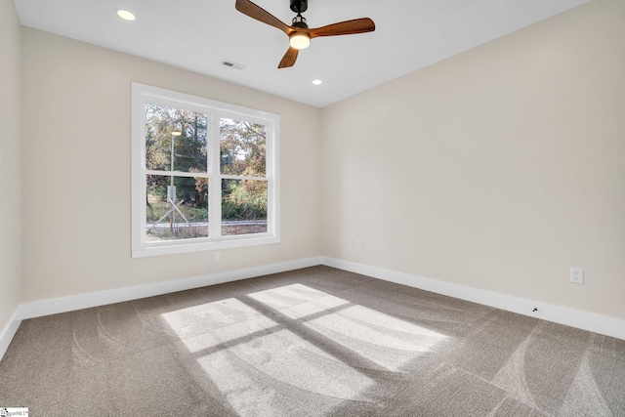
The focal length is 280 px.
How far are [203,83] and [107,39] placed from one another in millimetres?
1080

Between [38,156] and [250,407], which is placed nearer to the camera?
[250,407]

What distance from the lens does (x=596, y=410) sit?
59.5 inches

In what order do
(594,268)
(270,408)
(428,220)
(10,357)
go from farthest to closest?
(428,220)
(594,268)
(10,357)
(270,408)

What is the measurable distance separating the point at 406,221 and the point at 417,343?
185 cm

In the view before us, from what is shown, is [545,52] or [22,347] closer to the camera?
[22,347]

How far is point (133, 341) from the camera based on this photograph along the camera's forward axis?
2271 mm

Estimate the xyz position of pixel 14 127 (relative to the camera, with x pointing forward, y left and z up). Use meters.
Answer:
(2.46, 2.58, 0.70)

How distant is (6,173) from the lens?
7.33ft

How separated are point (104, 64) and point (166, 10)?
45.5 inches

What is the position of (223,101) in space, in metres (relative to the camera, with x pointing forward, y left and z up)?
(3.97, 1.24, 1.50)

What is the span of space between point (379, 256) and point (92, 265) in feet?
11.5

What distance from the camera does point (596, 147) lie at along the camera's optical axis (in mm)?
2396

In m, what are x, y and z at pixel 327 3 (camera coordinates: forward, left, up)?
(2.44, -0.13, 1.75)

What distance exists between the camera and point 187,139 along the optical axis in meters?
3.78

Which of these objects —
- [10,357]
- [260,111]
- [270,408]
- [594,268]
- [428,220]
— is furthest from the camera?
[260,111]

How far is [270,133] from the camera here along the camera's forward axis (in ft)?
15.1

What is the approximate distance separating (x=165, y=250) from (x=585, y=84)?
15.0 ft

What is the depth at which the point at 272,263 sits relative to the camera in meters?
4.51

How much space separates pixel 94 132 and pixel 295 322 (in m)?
2.89

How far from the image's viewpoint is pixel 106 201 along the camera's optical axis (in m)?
3.11

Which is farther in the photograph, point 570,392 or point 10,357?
point 10,357

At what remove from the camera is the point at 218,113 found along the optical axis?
3.99m
